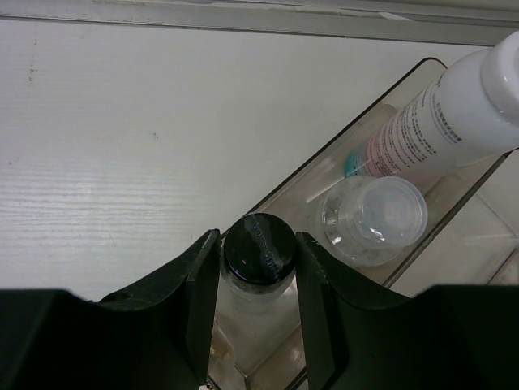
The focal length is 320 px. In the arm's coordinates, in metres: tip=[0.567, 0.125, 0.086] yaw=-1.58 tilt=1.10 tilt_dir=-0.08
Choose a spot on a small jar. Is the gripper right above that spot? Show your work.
Small jar: pixel (258, 259)
Spot straight below the gripper: (256, 238)
Gap right in the image ≈ -0.002 m
Gap up in the image ≈ -0.010 m
Image right, in the arm's axes = (cos(yaw), sin(yaw)) = (cos(-1.58), sin(-1.58)) = (-0.009, -1.000)
Image up, in the arm's axes = (-sin(yaw), cos(yaw)) = (1.000, -0.009)
Move = gap right × image right + gap up × image up = -0.002 × (-0.009, -1.000) + (-0.010) × (1.000, -0.009) = (-0.010, 0.002) m
New position = tip + move = (0.567, 0.125) + (-0.010, 0.002) = (0.557, 0.127) m
Distance to move = √((-0.010)² + 0.002²) = 0.010 m
Lined up (within 0.02 m)? 0.010 < 0.02, so yes
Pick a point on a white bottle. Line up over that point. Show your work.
White bottle: pixel (460, 122)
Spot straight below the gripper: (256, 238)
Gap right in the image ≈ 0.078 m
Gap up in the image ≈ 0.043 m
Image right, in the arm's axes = (cos(yaw), sin(yaw)) = (cos(-1.58), sin(-1.58)) = (-0.009, -1.000)
Image up, in the arm's axes = (-sin(yaw), cos(yaw)) = (1.000, -0.009)
Move = gap right × image right + gap up × image up = 0.078 × (-0.009, -1.000) + 0.043 × (1.000, -0.009) = (0.042, -0.078) m
New position = tip + move = (0.567, 0.125) + (0.042, -0.078) = (0.609, 0.047) m
Distance to move = √(0.042² + (-0.078)²) = 0.089 m
Already lined up (within 0.02 m)? 0.089 ≥ 0.02, so no
